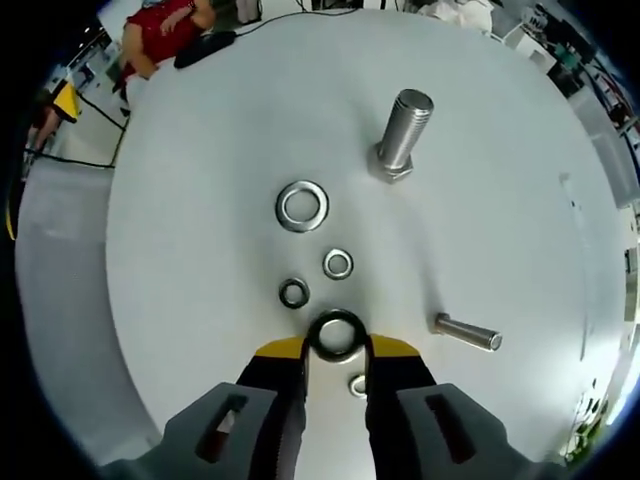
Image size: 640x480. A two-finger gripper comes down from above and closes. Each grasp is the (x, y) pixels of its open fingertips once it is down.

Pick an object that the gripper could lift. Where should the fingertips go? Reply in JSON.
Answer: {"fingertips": [[368, 120], [432, 152]]}

